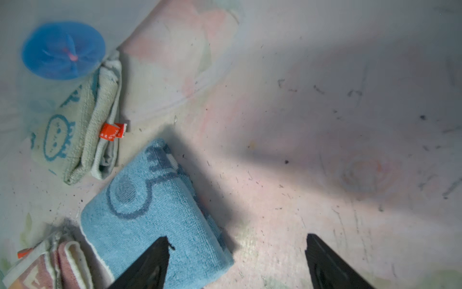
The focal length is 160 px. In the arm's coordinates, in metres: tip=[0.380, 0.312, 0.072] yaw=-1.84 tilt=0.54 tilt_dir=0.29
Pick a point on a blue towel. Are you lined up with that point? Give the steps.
Blue towel: pixel (146, 207)
Going straight down, the gripper lands at: (253, 208)
Error right in the image ≈ -0.094 m
Error up in the image ≈ 0.000 m
Image right, in the arm's axes = (cos(yaw), sin(yaw)) = (cos(-1.84), sin(-1.84)) = (-0.266, -0.964)
Image up, in the arm's axes = (-sin(yaw), cos(yaw)) = (0.964, -0.266)
Move = error right × image right + error up × image up = -0.094 × (-0.266, -0.964) + 0.000 × (0.964, -0.266) = (0.025, 0.091) m
Goal = tip + move = (0.380, 0.312) + (0.025, 0.091) = (0.405, 0.403) m
Length of the move = √(0.025² + 0.091²) = 0.094 m
Lined up (within 0.02 m)? 0.094 ≥ 0.02, so no
